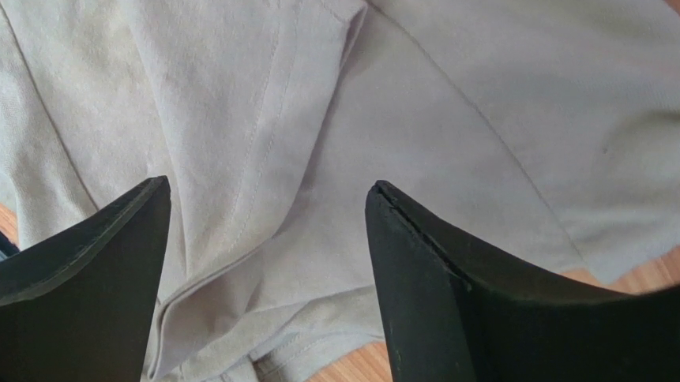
How far are you from the cloth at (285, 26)? Measure from the fingertips. [centimeters] Digits only.
5.7
